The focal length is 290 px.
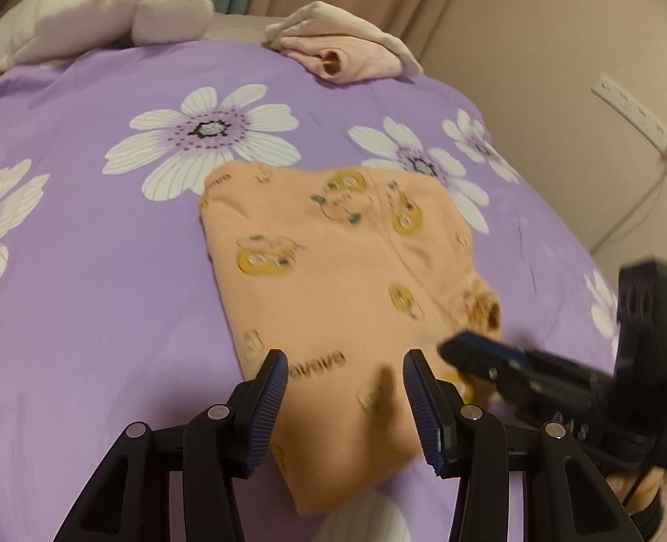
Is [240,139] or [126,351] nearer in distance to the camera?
[126,351]

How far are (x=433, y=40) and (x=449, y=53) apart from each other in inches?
6.11

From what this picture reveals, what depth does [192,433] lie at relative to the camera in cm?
6.2

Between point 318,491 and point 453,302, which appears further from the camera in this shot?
point 453,302

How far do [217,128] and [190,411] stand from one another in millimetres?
311

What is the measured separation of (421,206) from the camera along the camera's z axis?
0.239m

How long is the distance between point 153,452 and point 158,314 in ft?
0.357

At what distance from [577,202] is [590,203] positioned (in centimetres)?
5.0

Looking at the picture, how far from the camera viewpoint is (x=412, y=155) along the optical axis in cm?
40.7

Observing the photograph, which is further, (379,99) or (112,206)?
(379,99)

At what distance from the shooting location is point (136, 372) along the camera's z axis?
0.123 meters

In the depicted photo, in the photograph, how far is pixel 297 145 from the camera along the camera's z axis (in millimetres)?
327

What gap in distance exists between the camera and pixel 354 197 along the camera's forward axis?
0.719 feet

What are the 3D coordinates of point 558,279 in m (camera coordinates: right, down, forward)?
(0.318, 0.009, 0.329)

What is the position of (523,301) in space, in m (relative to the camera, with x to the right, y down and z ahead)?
(0.202, 0.031, 0.266)

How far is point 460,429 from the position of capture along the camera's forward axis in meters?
0.065

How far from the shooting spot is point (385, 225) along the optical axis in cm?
22.7

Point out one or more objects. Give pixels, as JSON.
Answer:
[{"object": "purple flowered bedspread", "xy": [89, 260]}, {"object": "power strip", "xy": [638, 116]}]
